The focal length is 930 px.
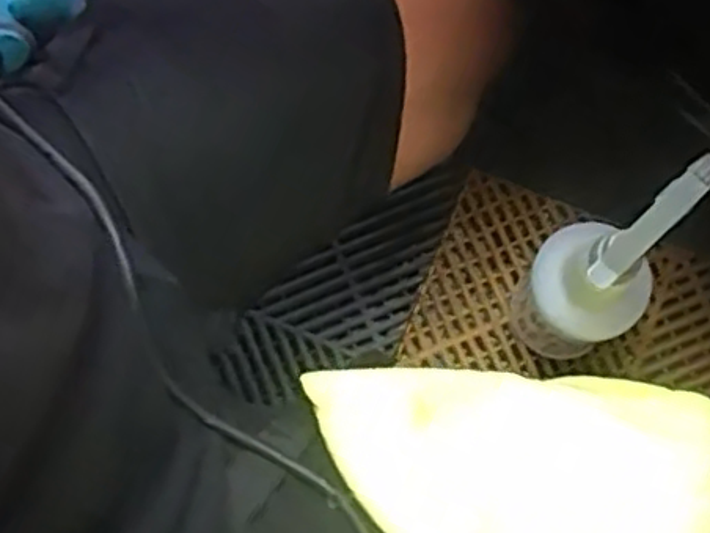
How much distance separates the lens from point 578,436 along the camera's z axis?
20.90 inches

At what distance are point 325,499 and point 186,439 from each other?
0.267ft

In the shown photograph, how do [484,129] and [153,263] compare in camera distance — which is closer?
[153,263]

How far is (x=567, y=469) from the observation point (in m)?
0.51

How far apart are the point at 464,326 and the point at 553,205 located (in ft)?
0.44

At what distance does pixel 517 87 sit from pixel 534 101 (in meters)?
0.02

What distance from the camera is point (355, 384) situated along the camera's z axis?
55.3 centimetres

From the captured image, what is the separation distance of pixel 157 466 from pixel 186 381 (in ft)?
0.18

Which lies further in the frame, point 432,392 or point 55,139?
point 432,392

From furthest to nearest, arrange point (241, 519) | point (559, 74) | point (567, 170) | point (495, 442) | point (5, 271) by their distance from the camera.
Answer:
1. point (567, 170)
2. point (559, 74)
3. point (495, 442)
4. point (241, 519)
5. point (5, 271)

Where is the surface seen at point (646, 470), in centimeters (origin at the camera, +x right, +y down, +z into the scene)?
(16.3, 11.4, 50.8)

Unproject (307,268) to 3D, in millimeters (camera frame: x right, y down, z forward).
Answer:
(-41, 1, 814)

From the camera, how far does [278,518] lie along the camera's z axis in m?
0.49

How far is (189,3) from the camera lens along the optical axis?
0.55 meters

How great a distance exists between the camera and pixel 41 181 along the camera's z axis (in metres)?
0.43

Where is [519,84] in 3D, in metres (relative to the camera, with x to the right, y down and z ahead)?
(0.130, -0.144, 0.726)

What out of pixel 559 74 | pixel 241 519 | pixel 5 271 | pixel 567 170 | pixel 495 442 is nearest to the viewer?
pixel 5 271

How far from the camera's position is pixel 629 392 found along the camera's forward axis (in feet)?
1.94

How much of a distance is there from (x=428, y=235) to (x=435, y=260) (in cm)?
2.4

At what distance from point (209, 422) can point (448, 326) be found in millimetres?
346

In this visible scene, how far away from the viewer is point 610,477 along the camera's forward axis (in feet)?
1.66

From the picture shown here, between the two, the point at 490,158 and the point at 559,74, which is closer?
the point at 559,74

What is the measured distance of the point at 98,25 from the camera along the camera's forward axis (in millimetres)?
549
